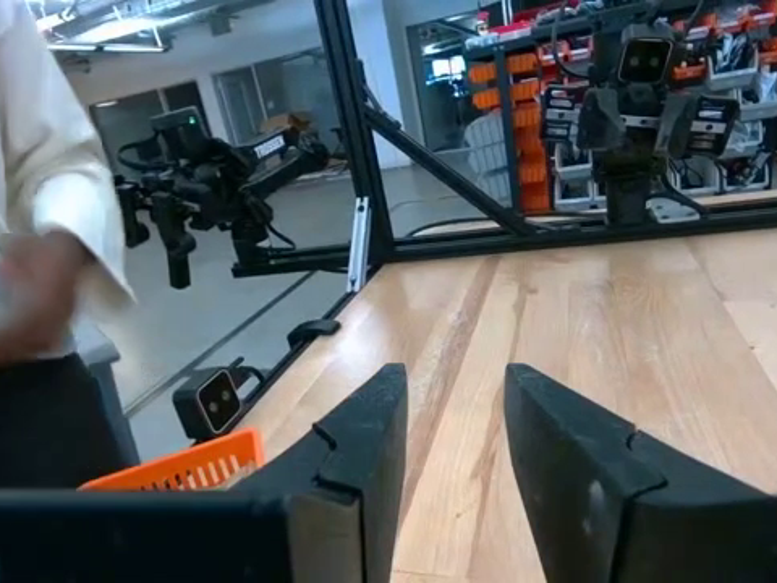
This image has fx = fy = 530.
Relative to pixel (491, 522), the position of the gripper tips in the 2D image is higher.
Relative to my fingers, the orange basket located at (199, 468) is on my left.
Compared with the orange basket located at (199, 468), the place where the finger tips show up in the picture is higher.
